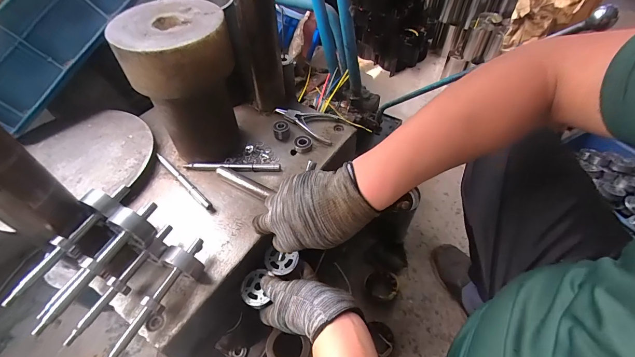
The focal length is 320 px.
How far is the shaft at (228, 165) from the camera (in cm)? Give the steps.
Edges: (183, 167), (281, 168)
True size across the line of sight ~ 16.6 cm
Size in the image = sqrt((281 - 183)**2 + (168 - 167)**2) = 98 px
Distance = focal length * true size / size in the image = 320 * 16.6 / 98 = 54.2 cm
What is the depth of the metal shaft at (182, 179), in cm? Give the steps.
Edges: (156, 152), (213, 212)
True size across the line of sight ~ 13.3 cm
Size in the image = sqrt((213 - 156)**2 + (212 - 152)**2) = 83 px
Distance = focal length * true size / size in the image = 320 * 13.3 / 83 = 51.3 cm
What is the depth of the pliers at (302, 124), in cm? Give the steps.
Edges: (274, 110), (341, 121)
True size across the line of sight ~ 13.0 cm
Size in the image = sqrt((341 - 274)**2 + (121 - 110)**2) = 68 px
Distance = focal length * true size / size in the image = 320 * 13.0 / 68 = 61.2 cm
